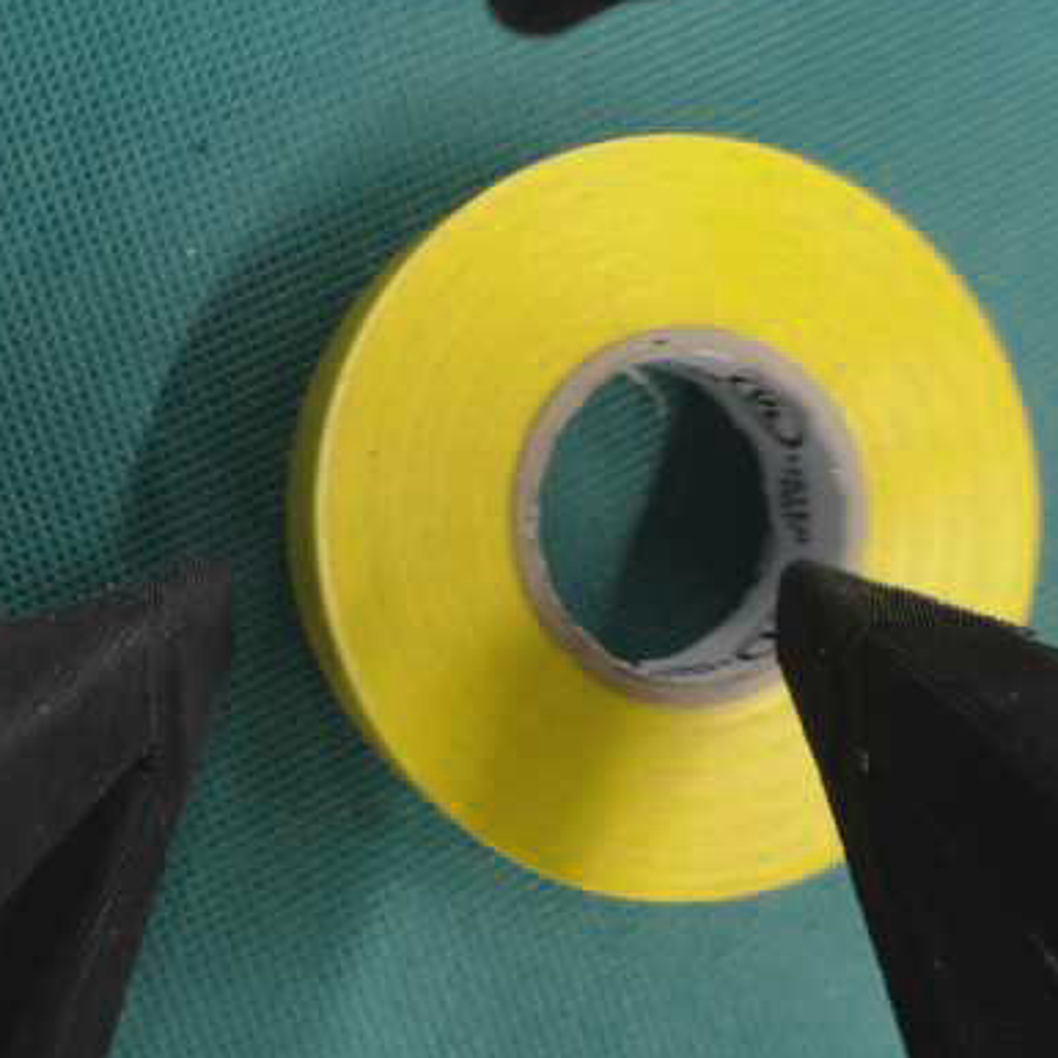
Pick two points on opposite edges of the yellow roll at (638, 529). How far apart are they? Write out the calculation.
Actual size ≈ 6.6 cm
Endpoints: (431, 800), (885, 206)
Apparent size = √((885 − 431)² + (800 − 206)²) = 748 px
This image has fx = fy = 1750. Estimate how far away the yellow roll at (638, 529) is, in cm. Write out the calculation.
Distance = focal length × actual size / apparent size = 1750 × 6.6 / 748 = 15.4 cm
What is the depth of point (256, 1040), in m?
0.17
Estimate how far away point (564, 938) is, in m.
0.18
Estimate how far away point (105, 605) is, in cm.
14.4
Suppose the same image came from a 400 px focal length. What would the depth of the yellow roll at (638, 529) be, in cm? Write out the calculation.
Distance = focal length × actual size / apparent size = 400 × 6.6 / 748 = 3.5 cm
